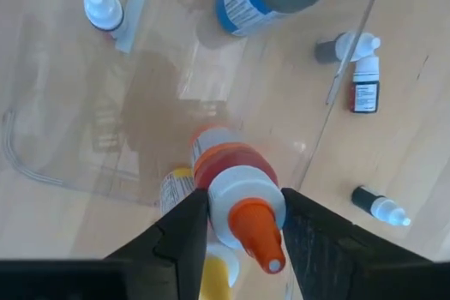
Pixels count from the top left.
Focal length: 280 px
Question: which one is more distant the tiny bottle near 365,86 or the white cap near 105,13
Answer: the tiny bottle

